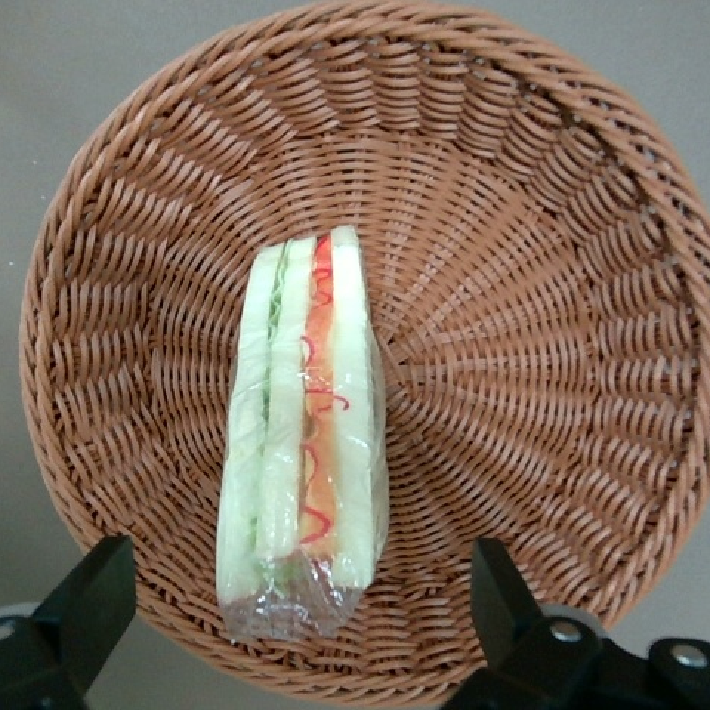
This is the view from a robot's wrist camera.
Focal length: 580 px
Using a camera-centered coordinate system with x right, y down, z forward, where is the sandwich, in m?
(-0.015, 0.022, 0.190)
